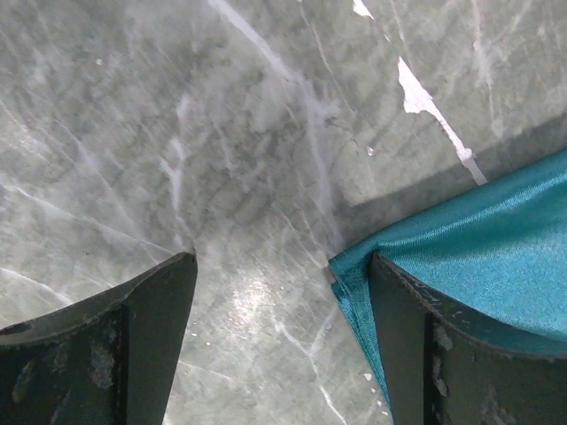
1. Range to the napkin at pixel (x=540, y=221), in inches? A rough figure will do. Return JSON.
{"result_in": 6}
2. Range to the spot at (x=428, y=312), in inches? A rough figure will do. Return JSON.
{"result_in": 3}
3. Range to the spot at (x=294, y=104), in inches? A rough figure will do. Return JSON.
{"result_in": 5}
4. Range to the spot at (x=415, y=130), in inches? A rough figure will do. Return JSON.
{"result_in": 6}
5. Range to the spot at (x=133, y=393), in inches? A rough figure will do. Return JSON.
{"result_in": 4}
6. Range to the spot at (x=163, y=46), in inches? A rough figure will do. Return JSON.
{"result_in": 5}
